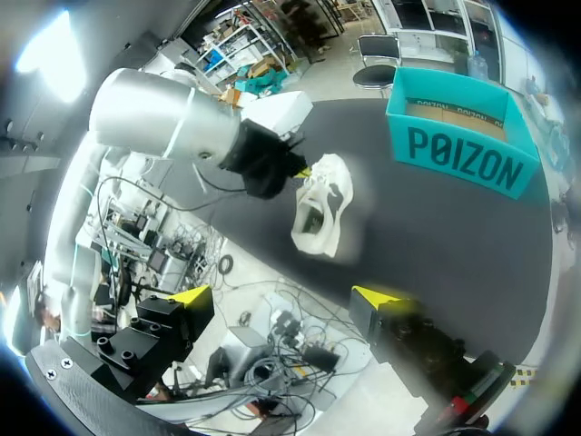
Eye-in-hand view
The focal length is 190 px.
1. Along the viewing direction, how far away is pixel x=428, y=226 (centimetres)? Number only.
33.8
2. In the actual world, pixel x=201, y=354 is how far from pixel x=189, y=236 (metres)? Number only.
1.420
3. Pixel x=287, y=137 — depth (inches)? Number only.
11.8
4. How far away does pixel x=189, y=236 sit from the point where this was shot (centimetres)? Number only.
220.5
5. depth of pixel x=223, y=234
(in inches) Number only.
27.0
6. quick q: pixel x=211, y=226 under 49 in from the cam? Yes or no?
yes
